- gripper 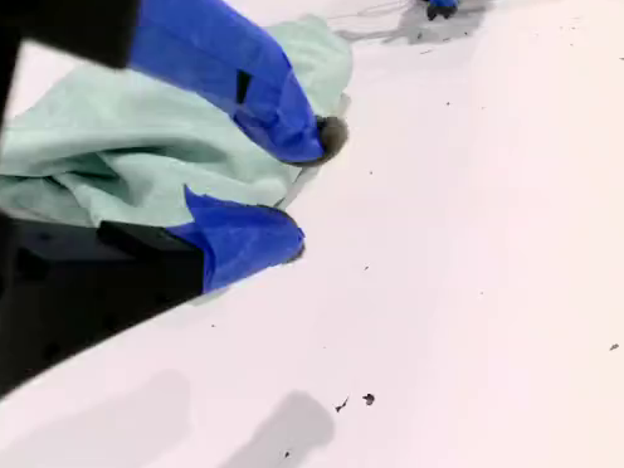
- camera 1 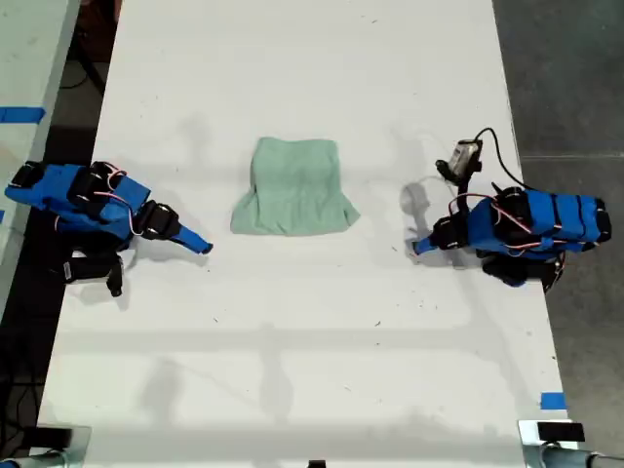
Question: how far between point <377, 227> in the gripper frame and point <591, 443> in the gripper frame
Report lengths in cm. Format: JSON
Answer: {"value_cm": 11.5}

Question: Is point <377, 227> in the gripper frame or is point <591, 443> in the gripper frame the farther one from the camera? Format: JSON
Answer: {"value": "point <377, 227> in the gripper frame"}

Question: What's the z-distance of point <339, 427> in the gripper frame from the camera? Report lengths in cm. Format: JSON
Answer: {"value_cm": 13.8}

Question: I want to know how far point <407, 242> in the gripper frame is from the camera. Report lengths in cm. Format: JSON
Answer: {"value_cm": 20.3}

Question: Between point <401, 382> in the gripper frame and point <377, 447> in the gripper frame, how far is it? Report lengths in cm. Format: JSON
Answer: {"value_cm": 2.2}

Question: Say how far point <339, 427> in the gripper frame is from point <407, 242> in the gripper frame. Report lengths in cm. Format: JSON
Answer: {"value_cm": 8.8}

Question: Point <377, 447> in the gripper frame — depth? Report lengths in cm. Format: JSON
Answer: {"value_cm": 13.1}

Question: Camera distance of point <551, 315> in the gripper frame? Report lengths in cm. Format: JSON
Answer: {"value_cm": 15.9}

